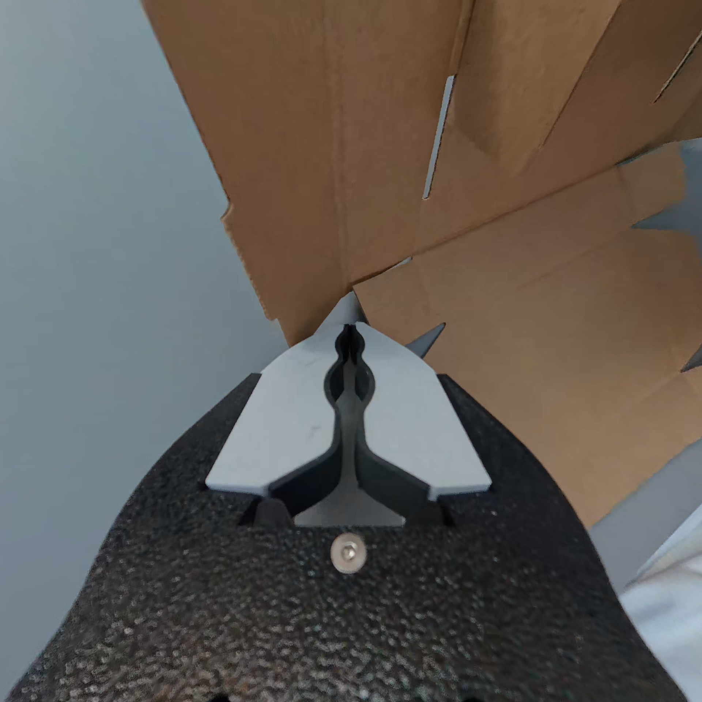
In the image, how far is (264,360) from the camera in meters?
0.137

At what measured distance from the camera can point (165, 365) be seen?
12.7cm

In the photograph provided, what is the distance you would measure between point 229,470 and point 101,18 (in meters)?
0.188

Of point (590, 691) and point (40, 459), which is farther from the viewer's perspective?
point (40, 459)

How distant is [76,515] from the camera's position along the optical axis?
0.392 feet

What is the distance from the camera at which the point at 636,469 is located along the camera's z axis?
18.9 cm

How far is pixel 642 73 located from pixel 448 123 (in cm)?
10.4

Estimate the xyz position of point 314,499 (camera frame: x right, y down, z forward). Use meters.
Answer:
(-0.009, 0.037, 0.073)

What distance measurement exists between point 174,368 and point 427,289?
4.95 inches

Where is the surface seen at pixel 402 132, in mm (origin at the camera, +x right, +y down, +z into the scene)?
(15, -64, 86)

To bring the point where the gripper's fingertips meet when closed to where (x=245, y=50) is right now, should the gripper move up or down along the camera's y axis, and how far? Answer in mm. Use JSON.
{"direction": "up", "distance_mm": 38}

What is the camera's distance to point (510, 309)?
16.7 cm

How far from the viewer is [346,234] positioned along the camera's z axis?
0.106m

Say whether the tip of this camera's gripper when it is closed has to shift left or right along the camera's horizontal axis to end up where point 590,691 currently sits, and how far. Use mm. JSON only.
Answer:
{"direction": "right", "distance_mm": 30}

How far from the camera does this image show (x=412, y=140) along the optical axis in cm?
9.1

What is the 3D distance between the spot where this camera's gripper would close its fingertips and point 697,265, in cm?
24.7

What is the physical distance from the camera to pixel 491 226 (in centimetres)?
16.2

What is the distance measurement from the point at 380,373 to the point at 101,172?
141 millimetres

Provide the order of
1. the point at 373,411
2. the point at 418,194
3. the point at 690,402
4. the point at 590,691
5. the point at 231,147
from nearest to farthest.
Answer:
the point at 590,691 → the point at 231,147 → the point at 373,411 → the point at 418,194 → the point at 690,402

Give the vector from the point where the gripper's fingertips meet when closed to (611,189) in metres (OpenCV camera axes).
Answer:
(0.161, -0.089, 0.039)

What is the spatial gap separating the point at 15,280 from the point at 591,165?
11.19 inches

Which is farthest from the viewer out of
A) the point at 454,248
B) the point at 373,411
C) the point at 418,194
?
the point at 454,248

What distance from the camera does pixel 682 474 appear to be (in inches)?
7.84

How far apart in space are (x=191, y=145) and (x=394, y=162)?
96 mm

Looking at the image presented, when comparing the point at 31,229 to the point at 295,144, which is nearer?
the point at 295,144

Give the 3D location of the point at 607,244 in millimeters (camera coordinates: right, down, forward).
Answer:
(159, -66, 182)

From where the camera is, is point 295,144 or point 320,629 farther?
point 295,144
